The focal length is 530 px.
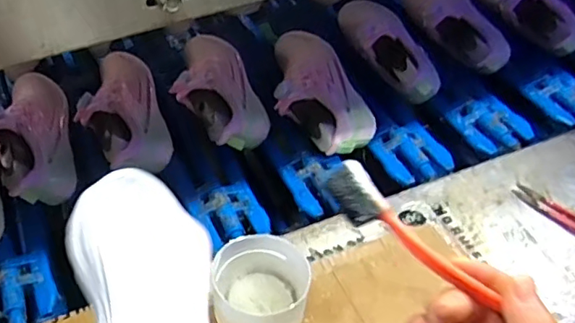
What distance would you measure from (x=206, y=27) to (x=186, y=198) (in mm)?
373

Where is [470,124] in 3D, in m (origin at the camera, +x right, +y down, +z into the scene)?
(0.263, -0.052, 0.823)

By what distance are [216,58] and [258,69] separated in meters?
0.157

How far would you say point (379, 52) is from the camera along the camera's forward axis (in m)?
0.830

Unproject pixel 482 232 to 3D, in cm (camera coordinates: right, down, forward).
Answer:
(22.7, 8.5, 66.0)

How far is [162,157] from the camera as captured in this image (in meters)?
0.715

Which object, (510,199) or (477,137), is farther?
(477,137)

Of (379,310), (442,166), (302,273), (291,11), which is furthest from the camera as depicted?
(291,11)

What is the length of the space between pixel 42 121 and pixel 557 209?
666mm

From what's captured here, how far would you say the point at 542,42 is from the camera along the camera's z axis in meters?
0.911

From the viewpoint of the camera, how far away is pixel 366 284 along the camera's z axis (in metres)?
0.598

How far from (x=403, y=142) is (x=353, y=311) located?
29.1cm

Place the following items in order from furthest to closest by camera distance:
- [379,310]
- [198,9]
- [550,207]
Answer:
[550,207], [379,310], [198,9]

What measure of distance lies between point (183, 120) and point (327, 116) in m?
0.204

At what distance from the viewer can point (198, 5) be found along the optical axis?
399mm

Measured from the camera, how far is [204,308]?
344 millimetres

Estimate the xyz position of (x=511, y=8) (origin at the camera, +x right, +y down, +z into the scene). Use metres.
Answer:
(0.354, -0.244, 0.922)

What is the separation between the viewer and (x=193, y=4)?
0.397 metres

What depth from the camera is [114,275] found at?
0.316m

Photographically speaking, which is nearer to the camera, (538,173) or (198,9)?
(198,9)

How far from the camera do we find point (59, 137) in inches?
27.67

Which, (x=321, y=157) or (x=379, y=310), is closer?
(x=379, y=310)

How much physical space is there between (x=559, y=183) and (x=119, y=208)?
57.7cm
